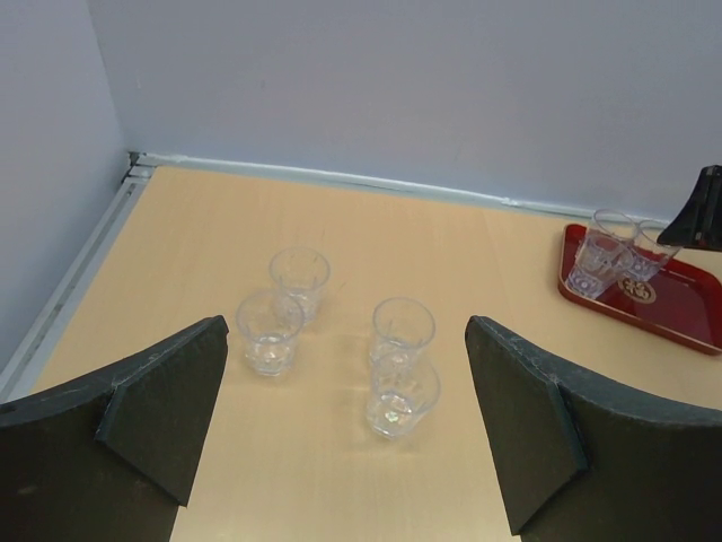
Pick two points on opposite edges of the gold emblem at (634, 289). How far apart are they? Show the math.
Actual size ~ 5.5 cm
Opposite edges: (618, 286), (655, 295)
Size in the image = sqrt((655 - 618)**2 + (295 - 286)**2) = 38 px
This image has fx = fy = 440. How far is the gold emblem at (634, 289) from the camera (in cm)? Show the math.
Distance from the camera = focal length * actual size / size in the image = 440 * 5.5 / 38 = 63.7 cm
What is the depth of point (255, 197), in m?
0.638
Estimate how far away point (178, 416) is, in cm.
11.2
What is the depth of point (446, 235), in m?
0.645
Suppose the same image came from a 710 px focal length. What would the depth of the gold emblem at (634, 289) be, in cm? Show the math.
Distance from the camera = focal length * actual size / size in the image = 710 * 5.5 / 38 = 102.8 cm
